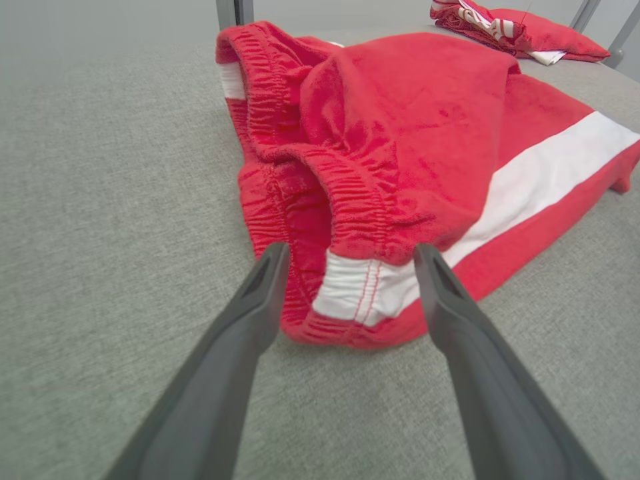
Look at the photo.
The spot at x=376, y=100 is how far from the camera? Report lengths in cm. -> Roughly 15.0 cm from the viewpoint.
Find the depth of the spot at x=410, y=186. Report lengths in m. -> 0.127 m from the camera.
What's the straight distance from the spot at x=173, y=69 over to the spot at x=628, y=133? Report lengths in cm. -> Estimated: 35.4 cm.
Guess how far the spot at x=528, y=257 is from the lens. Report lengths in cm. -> It's roughly 16.0 cm from the lens.
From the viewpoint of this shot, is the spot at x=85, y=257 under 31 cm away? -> Yes.
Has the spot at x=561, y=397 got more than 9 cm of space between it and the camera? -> Yes.
